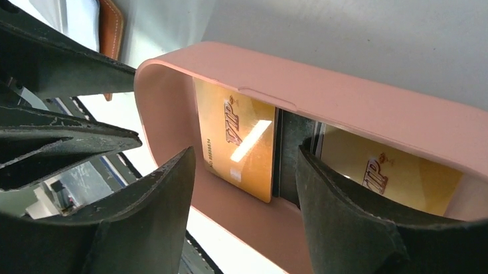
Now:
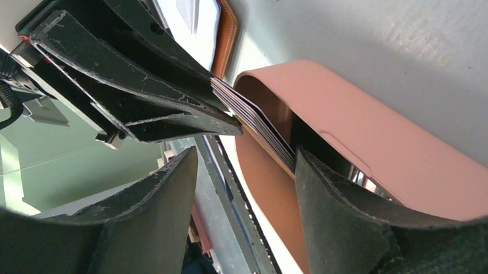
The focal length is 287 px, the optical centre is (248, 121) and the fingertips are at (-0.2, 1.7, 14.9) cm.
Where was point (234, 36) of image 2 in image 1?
[121, 32]
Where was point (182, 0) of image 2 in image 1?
out of view
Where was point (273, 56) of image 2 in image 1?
[173, 48]
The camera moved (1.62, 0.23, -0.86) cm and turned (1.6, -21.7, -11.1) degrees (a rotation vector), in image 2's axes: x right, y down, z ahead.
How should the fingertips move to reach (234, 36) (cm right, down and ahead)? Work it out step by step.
Same point in image 1: (121, 32)
Lens distortion: small
With the camera's turn undone = (121, 32) rotated by (-1.6, 21.7, 11.1) degrees = (254, 36)
Parallax in x = 254 - 234 = 20 px
Pixels from centre = 254 - 248 = 6 px
Depth = (focal length * move right - pixels from centre * move ahead) / parallax = (287 * 1.62 - 6 * (-0.86)) / 20 = (464.94 - (-5.16)) / 20 = 470.1 / 20 = 23.5 cm
Right of the camera = (x - centre x) * depth / focal length = (234 - 248) * 23.5 / 287 = -1.1 cm
Down from the camera = (y - centre y) * depth / focal length = (36 - 121) * 23.5 / 287 = -7.0 cm
From the fingertips = (right, down, depth) - fingertips = (-1.1, -7.0, 23.5) - (-0.2, 1.7, 14.9) = (-0.9, -8.7, 8.6) cm
Between the fingers? no
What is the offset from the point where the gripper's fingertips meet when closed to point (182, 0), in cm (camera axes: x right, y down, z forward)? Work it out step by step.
Same point in image 1: out of view, so can't triangulate
Depth by eye: about 32.7 cm
Right of the camera = (x - centre x) * depth / focal length = (182 - 248) * 32.7 / 287 = -7.5 cm
Down from the camera = (y - centre y) * depth / focal length = (0 - 121) * 32.7 / 287 = -13.8 cm
From the fingertips = (right, down, depth) - fingertips = (-7.5, -13.8, 32.7) - (-0.2, 1.7, 14.9) = (-7.3, -15.5, 17.8) cm
Between the fingers? no
